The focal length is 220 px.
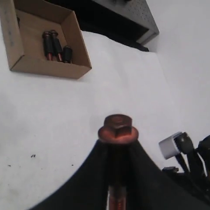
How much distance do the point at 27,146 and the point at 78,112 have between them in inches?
5.05

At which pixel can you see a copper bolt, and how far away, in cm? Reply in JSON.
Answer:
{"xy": [117, 131], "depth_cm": 9.7}

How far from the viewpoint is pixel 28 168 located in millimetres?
336

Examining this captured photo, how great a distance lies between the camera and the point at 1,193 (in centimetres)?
29.9

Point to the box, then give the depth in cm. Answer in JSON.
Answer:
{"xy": [47, 68], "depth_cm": 40.3}

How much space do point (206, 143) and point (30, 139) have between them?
0.262 metres

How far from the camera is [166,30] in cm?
80.9

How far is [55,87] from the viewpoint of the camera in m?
0.432

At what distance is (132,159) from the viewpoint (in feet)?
0.304

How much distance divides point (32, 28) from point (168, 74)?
52.7cm

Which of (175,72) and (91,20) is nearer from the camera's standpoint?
(91,20)

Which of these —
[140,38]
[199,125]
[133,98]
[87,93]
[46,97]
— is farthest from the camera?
[140,38]

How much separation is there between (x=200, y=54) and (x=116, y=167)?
28.33 inches

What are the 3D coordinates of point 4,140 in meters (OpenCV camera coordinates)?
(-0.145, 0.052, 0.328)

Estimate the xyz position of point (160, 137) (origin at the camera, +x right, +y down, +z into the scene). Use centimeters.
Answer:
(16.1, 9.4, 62.8)

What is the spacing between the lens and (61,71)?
43.1cm

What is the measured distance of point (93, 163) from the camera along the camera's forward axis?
0.293 ft

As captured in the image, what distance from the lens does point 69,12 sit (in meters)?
0.491

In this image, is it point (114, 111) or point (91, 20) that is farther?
point (91, 20)
